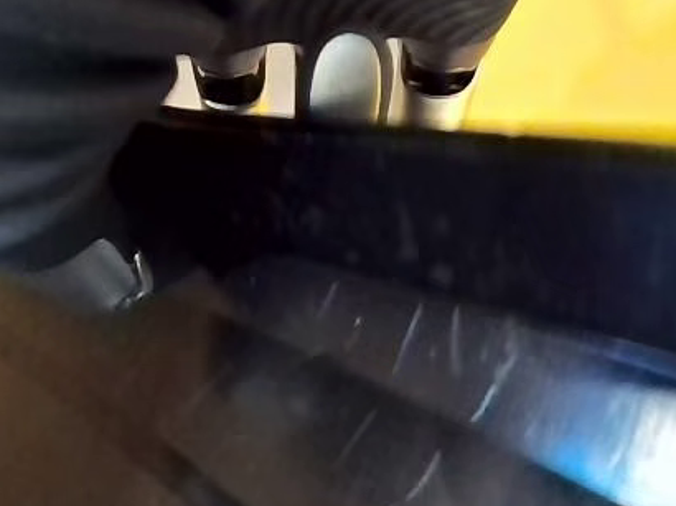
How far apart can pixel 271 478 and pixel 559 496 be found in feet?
0.177

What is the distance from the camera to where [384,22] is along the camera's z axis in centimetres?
8.9

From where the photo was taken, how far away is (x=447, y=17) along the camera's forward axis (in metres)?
0.092

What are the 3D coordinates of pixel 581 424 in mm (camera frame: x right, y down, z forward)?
(47, 34, 106)

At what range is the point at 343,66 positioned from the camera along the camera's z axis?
4.58 inches

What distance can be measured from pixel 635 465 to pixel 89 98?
10.8 centimetres

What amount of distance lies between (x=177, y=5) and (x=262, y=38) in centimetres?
3.1

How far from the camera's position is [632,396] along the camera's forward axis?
0.108 m

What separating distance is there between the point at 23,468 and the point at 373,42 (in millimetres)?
125

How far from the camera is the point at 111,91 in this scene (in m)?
0.060

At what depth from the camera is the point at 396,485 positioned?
0.328 feet

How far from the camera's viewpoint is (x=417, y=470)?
4.01 inches

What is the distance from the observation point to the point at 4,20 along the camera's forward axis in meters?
0.046

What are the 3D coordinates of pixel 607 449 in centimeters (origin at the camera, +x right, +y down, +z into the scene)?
(5.0, 3.7, 10.2)

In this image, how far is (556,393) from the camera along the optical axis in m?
0.110

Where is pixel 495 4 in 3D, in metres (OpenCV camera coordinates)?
(0.026, -0.041, 0.091)
